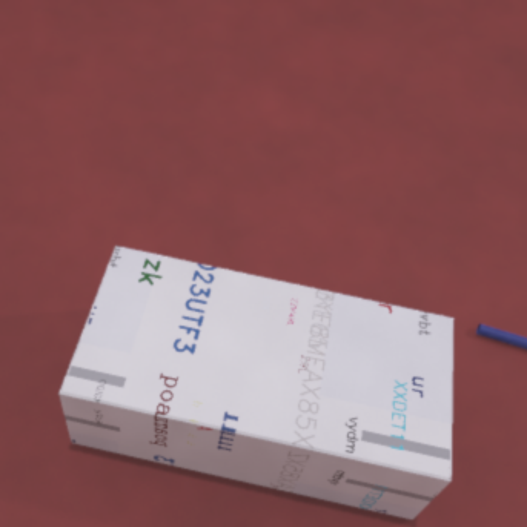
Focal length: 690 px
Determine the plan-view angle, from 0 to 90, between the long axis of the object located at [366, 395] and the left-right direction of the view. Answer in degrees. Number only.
10
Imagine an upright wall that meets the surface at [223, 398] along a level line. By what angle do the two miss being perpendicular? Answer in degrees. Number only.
0
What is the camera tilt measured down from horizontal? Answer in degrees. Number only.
52
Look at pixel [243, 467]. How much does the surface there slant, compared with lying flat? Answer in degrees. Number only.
90
